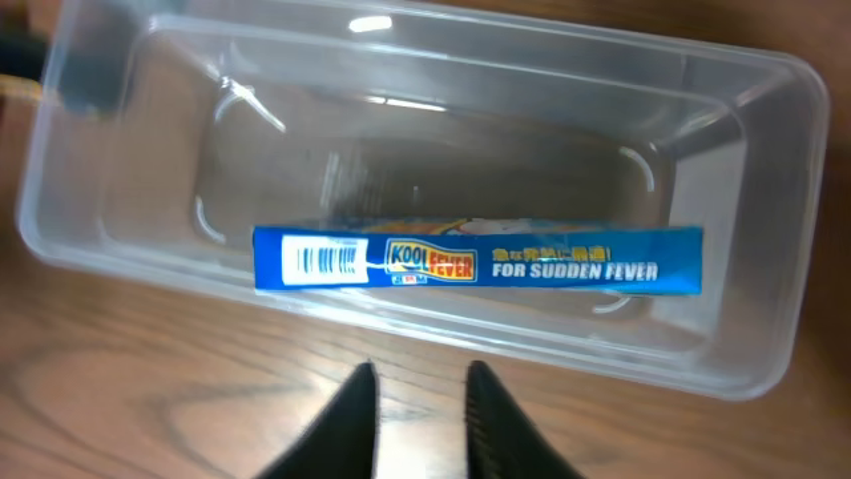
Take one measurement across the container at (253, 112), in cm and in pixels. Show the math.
True size: about 32.2 cm
Edges: (46, 88), (811, 237)
Size in the image = sqrt((811 - 46)^2 + (237 - 88)^2) = 779 px
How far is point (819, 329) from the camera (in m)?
0.250
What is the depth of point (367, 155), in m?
0.276
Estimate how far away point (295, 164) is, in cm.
28.0
